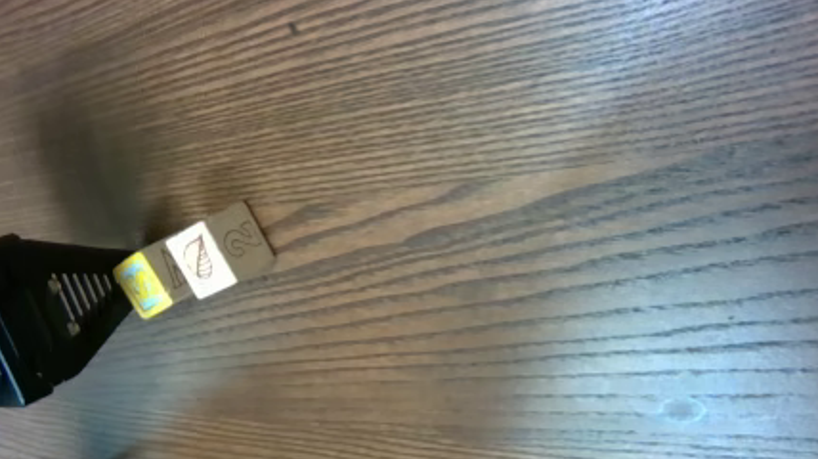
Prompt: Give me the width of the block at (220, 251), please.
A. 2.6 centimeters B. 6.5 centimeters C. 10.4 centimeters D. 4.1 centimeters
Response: D

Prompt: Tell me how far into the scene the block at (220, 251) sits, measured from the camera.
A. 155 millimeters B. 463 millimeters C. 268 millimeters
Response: C

